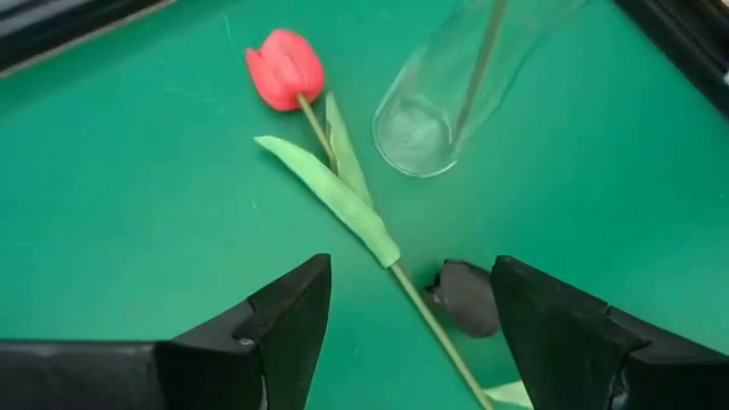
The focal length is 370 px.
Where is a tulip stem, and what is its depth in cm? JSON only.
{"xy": [300, 96], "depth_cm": 21.0}
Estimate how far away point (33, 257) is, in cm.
16.9
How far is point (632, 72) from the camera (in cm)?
28.6
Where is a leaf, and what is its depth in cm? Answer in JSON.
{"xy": [350, 208], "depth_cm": 20.5}
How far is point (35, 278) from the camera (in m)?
0.168
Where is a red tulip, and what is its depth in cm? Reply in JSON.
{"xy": [285, 64], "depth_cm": 21.0}
